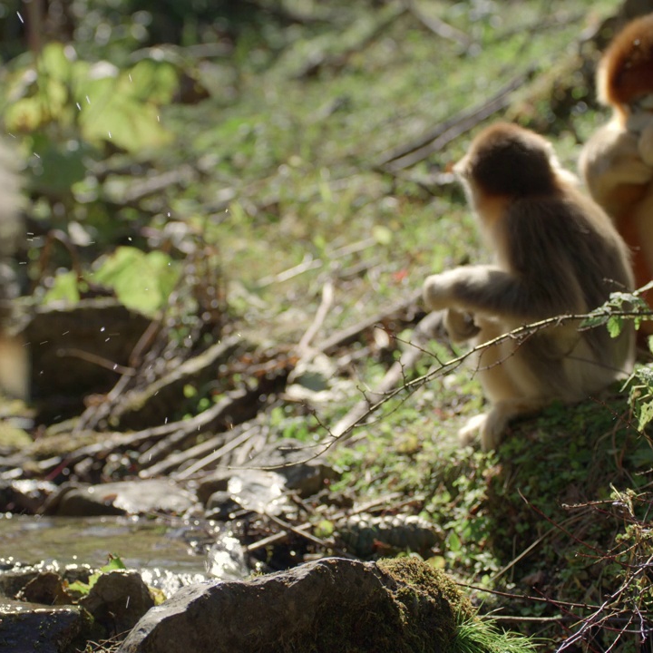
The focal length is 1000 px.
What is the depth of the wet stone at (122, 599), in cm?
323.0
